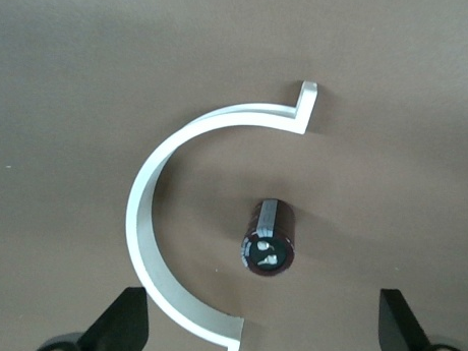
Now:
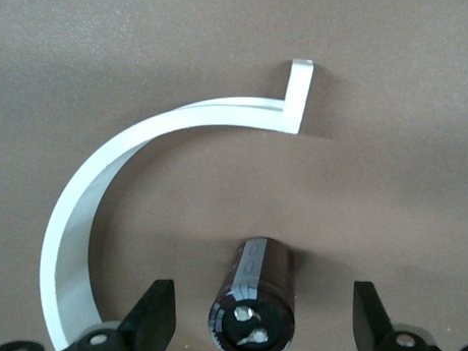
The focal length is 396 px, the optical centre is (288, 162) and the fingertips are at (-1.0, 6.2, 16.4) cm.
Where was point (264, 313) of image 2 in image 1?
[276, 245]
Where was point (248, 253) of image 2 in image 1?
[265, 209]
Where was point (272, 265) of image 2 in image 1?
[281, 217]
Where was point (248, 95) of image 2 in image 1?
[270, 102]
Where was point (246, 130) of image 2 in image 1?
[267, 126]
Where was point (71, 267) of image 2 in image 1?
[143, 212]
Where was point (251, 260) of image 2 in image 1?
[268, 213]
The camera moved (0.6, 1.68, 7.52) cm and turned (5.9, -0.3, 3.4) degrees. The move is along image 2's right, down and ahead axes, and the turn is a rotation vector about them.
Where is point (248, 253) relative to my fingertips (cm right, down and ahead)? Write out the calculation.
Same point in image 1: (265, 209)
Lens distortion: small
Corrected for the turn = (265, 209) rotated by (-5.9, 0.3, -3.4) degrees = (271, 252)
Disparity in x = 271 - 248 = 23 px
Pixels from centre = 271 - 288 = -17 px
Depth = (focal length · move right - pixels from centre · move ahead) / disparity = (396 · 0.6 - (-17) · 7.52) / 23 = (237.6 - (-127.84)) / 23 = 365.44 / 23 = 15.9 cm
Right of the camera = (x - centre x) · depth / focal length = (248 - 288) · 15.9 / 396 = -1.6 cm
Down from the camera = (y - centre y) · depth / focal length = (253 - 162) · 15.9 / 396 = 3.7 cm
From the fingertips = (right, down, depth) - fingertips = (-1.6, 3.7, 15.9) - (-1.0, 6.2, 16.4) = (-0.6, -2.5, -0.5) cm
Between the fingers? no
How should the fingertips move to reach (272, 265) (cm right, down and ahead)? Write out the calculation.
Same point in image 1: (281, 217)
Lens distortion: small
Corrected for the turn = (281, 217) rotated by (-5.9, 0.3, -3.4) degrees = (288, 260)
Disparity in x = 288 - 272 = 16 px
Pixels from centre = 288 - 288 = 0 px
Depth = (focal length · move right - pixels from centre · move ahead) / disparity = (396 · 0.6 - 0 · 7.52) / 16 = (237.6 - 0) / 16 = 237.6 / 16 = 14.8 cm
Right of the camera = (x - centre x) · depth / focal length = (272 - 288) · 14.8 / 396 = -0.6 cm
Down from the camera = (y - centre y) · depth / focal length = (265 - 162) · 14.8 / 396 = 3.8 cm
From the fingertips = (right, down, depth) - fingertips = (-0.6, 3.8, 14.8) - (-1.0, 6.2, 16.4) = (0.4, -2.4, -1.6) cm
Between the fingers? no
